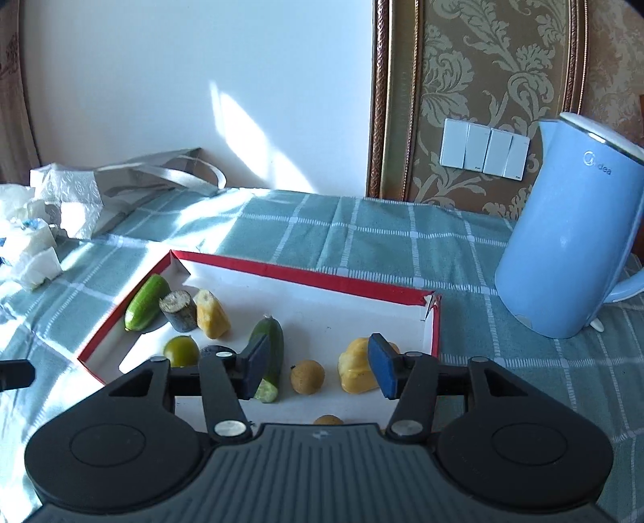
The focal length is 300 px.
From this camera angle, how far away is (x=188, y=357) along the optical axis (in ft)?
0.766

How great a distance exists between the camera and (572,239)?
0.709ft

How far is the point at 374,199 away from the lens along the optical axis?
1.674 ft

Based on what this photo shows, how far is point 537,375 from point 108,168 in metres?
0.818

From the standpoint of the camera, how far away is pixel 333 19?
424mm

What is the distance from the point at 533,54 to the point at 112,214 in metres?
0.808

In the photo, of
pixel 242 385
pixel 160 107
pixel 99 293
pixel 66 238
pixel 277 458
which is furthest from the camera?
pixel 160 107

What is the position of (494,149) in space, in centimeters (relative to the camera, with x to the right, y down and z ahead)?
(31.4, -21.3, 44.4)

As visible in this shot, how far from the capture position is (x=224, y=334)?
28.2 centimetres

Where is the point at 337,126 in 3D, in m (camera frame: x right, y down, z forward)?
(0.037, -0.291, 0.572)

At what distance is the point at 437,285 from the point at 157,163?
59.2cm

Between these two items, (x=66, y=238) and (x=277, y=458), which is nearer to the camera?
(x=277, y=458)

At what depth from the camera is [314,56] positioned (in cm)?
48.3

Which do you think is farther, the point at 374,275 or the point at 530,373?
the point at 374,275

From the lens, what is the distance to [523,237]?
0.914 feet

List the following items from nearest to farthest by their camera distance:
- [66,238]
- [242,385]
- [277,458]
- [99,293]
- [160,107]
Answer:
[277,458] → [242,385] → [99,293] → [66,238] → [160,107]

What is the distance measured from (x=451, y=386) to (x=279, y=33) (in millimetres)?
640

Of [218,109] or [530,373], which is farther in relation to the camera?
[218,109]

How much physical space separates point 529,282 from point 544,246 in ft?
0.145

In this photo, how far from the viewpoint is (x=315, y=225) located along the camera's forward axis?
0.435 meters

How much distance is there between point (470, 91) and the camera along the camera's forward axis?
1.314 ft

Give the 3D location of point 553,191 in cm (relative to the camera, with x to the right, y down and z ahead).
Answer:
(23.2, -7.6, 22.5)

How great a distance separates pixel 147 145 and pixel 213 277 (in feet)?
1.953
